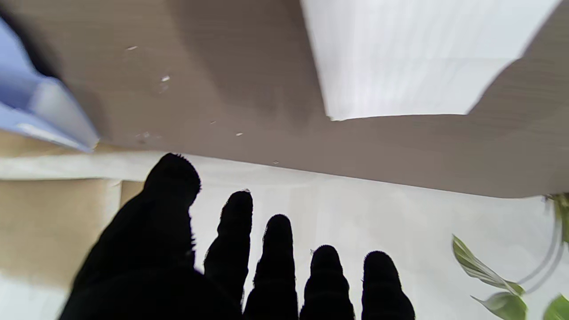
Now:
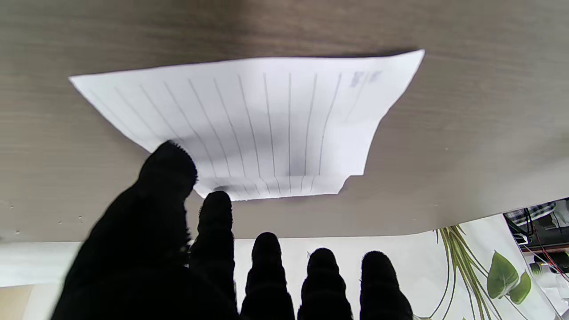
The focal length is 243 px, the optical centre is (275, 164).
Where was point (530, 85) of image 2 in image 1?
out of view
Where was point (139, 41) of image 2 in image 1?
out of view
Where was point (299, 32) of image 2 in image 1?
out of view
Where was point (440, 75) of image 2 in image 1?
out of view
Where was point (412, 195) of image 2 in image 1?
[545, 127]
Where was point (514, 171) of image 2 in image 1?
out of view
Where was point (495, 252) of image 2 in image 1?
out of view
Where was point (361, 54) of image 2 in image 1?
out of view
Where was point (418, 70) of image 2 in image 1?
out of view
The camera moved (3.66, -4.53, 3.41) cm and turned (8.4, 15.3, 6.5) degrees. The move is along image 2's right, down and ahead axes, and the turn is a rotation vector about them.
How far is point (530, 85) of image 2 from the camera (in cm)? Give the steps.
In image 1: out of view, so can't triangulate
Depth ≈ 8.7 cm
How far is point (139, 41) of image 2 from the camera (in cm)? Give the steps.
In image 1: out of view, so can't triangulate
Depth ≈ 6.3 cm
